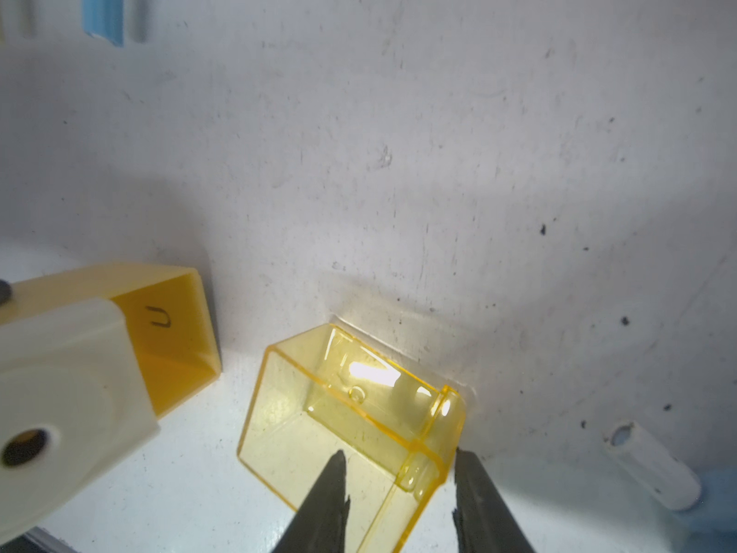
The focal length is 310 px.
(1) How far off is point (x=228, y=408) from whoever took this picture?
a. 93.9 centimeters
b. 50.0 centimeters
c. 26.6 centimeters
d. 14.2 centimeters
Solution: d
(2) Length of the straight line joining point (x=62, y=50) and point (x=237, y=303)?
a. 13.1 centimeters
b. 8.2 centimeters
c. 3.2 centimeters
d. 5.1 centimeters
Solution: a
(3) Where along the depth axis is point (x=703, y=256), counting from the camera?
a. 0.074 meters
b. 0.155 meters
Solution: a
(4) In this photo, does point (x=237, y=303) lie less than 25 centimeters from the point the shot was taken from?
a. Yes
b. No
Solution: a
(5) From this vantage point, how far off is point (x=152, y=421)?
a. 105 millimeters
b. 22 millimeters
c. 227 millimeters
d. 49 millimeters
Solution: a
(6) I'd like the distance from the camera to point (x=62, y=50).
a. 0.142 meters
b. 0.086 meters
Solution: a
